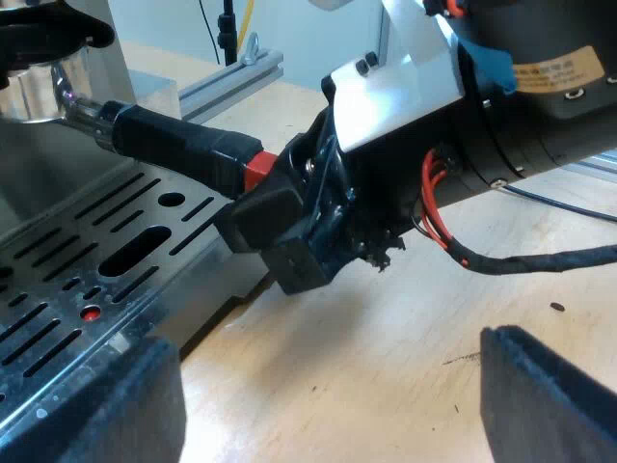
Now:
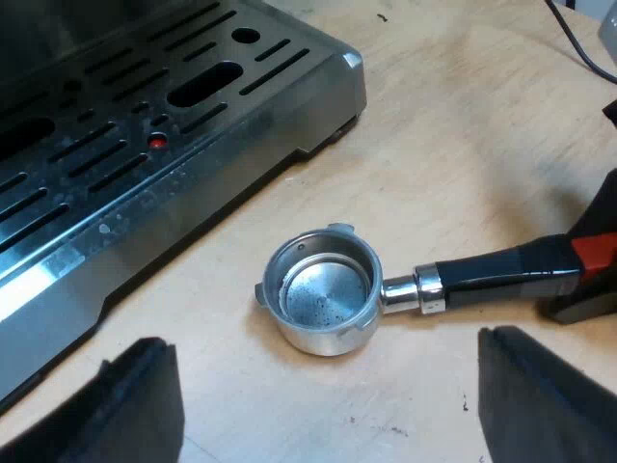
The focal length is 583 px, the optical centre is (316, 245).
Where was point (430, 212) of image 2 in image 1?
[369, 336]
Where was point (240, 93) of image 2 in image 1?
[170, 253]
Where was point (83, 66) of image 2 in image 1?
[13, 251]
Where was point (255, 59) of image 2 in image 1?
[182, 219]
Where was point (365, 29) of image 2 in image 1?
hidden
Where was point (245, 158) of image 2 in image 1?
[180, 315]
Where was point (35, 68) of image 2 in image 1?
out of view
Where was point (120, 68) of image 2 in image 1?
[50, 248]
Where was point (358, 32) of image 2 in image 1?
hidden
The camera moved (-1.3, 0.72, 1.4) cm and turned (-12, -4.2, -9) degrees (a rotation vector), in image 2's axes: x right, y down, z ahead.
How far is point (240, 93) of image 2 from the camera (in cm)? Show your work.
Same point in image 1: (170, 253)
Lens distortion: small
With the camera's turn undone = (170, 253) rotated by (12, 4.2, 9) degrees = (222, 111)
Disparity in x = 222 - 240 = -18 px
Pixels from centre = 222 - 316 = -94 px
Depth = (focal length * move right - pixels from centre * move ahead) / disparity = (583 * (-1.3) - (-94) * 1.4) / (-18) = (-757.9 - (-131.6)) / (-18) = -626.3 / (-18) = 34.8 cm
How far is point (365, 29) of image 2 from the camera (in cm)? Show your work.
Same point in image 1: hidden, so can't triangulate
Estimated depth ~ 51.8 cm
